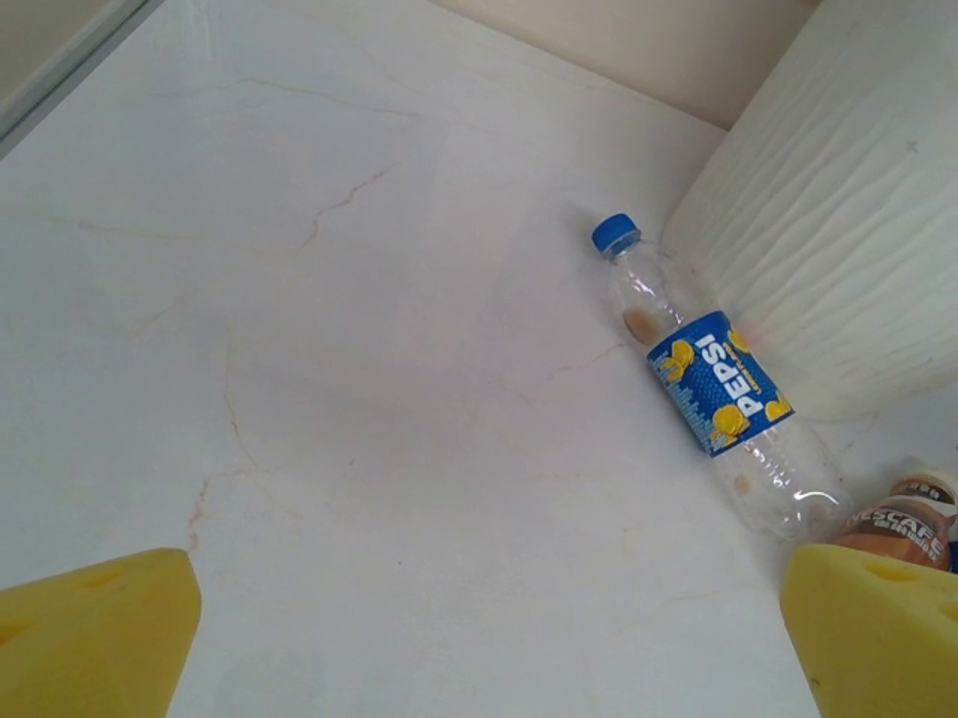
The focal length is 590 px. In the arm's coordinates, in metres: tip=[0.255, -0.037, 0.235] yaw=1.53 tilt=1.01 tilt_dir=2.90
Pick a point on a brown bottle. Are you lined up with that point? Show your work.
Brown bottle: at (906, 527)
Spot straight below the gripper: (348, 657)
Error right in the picture ≈ 0.304 m
Error up in the picture ≈ 0.068 m
Picture right, in the arm's axes = (cos(yaw), sin(yaw)) = (cos(1.53), sin(1.53)) = (0.041, 0.999)
Picture up, in the arm's axes = (-sin(yaw), cos(yaw)) = (-0.999, 0.041)
Move = error right · picture right + error up · picture up = 0.304 · (0.041, 0.999) + 0.068 · (-0.999, 0.041) = (-0.055, 0.306) m
Target = tip + move = (0.255, -0.037) + (-0.055, 0.306) = (0.200, 0.269) m
Length of the move = √((-0.055)² + 0.306²) = 0.311 m
Lined up (within 0.02 m)? 0.311 ≥ 0.02, so no
